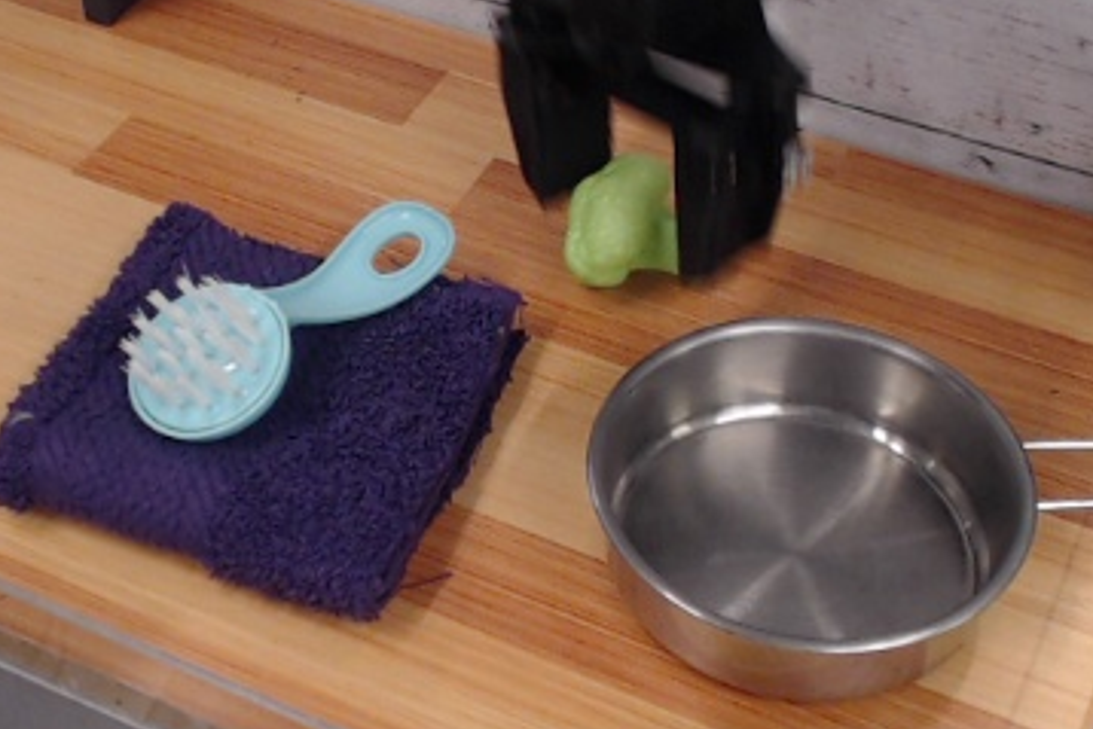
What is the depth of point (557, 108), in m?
0.49
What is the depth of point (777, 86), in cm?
42.3
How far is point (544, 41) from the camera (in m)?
0.48
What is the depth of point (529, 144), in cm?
49.7
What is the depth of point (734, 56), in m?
0.43
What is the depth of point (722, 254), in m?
0.46
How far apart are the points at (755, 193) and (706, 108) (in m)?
0.03
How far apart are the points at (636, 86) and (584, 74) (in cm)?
2.0
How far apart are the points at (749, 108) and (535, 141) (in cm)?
7.7
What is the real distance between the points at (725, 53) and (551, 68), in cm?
6.3
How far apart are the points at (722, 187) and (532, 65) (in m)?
0.07
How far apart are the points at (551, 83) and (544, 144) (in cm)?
1.8
